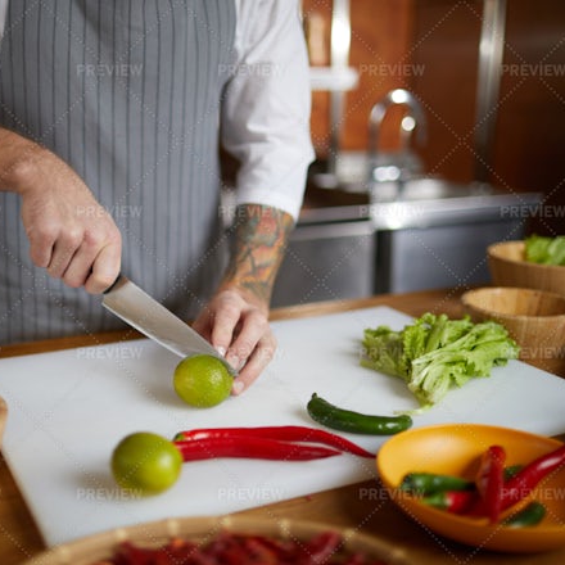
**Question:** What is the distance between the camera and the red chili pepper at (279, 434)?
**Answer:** That's 103.0 cm.

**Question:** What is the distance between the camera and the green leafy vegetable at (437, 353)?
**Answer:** That's 114.9 cm.

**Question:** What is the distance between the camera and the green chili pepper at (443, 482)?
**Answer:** That's 91.0 cm.

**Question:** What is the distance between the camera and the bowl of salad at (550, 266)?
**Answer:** That's 135.9 cm.

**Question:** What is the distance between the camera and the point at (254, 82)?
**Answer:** That's 145.3 cm.

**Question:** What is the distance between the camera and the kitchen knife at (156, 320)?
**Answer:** That's 118.2 cm.

